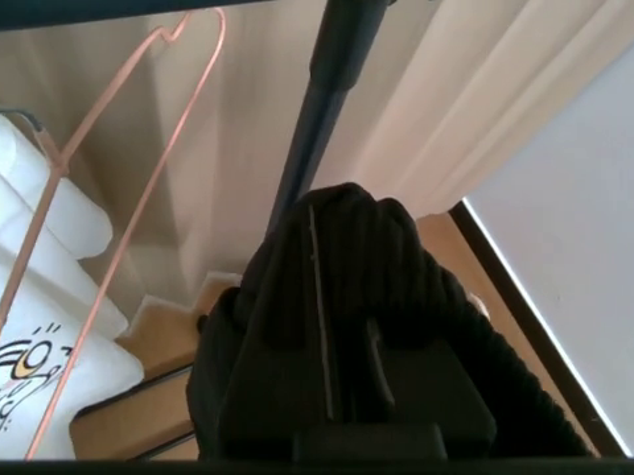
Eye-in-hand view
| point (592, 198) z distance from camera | 1139 mm |
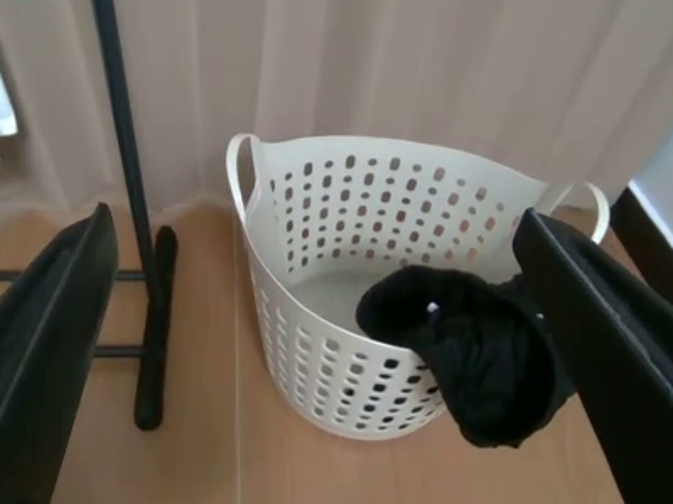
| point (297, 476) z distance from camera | 794 mm |
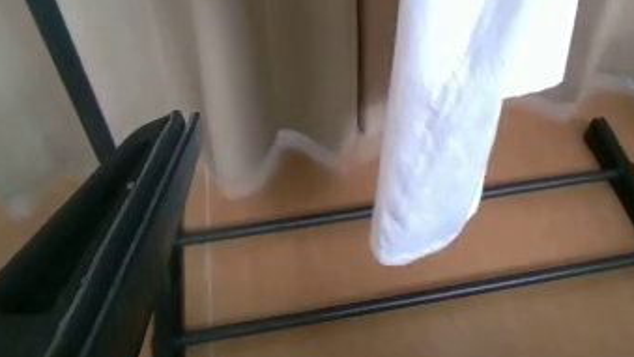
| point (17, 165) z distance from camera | 1073 mm |
